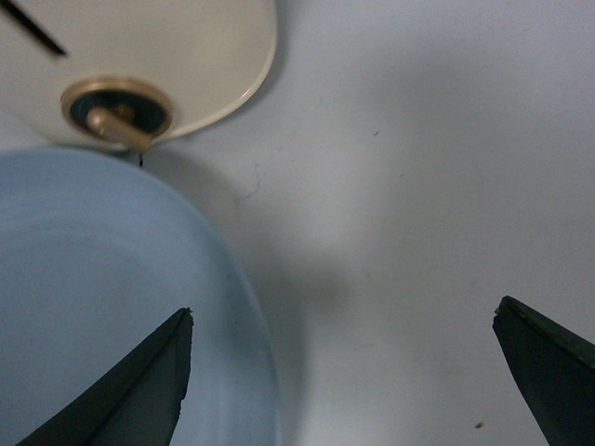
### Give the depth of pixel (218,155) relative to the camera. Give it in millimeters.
approx. 198 millimeters

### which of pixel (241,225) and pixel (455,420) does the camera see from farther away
pixel (241,225)

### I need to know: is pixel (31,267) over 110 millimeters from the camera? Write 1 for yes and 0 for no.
1

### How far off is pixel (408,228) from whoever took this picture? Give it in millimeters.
approx. 178 millimeters

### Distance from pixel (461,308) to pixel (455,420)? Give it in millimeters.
approx. 47 millimeters

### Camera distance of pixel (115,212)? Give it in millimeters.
approx. 183 millimeters

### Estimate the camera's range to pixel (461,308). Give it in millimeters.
approx. 166 millimeters

